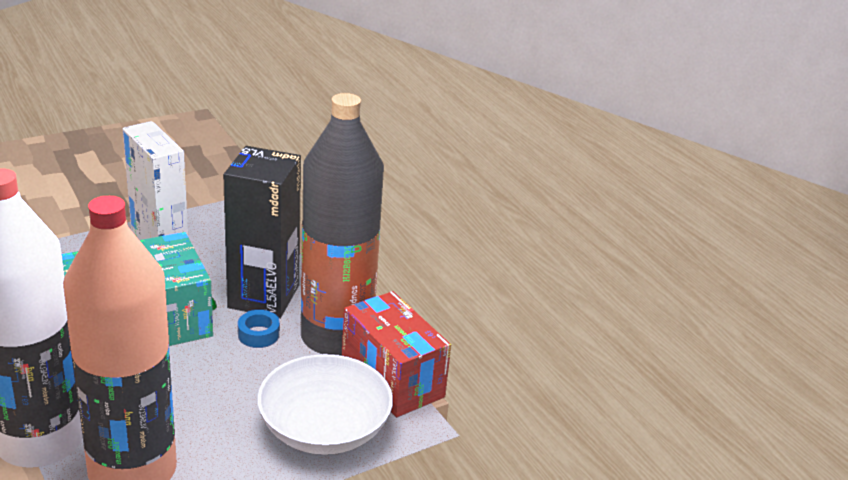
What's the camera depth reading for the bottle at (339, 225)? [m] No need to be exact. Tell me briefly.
The bottle at (339, 225) appears at a camera distance of 1.2 meters.
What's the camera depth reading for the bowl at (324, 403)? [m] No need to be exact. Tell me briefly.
The bowl at (324, 403) appears at a camera distance of 1.2 meters.
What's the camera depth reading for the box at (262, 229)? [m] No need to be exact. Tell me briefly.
The box at (262, 229) appears at a camera distance of 1.3 meters.
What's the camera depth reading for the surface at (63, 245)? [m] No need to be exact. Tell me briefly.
The surface at (63, 245) appears at a camera distance of 1.4 meters.
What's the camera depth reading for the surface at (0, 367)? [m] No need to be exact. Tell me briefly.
The surface at (0, 367) appears at a camera distance of 1.0 meters.
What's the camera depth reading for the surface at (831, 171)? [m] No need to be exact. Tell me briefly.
The surface at (831, 171) appears at a camera distance of 3.6 meters.
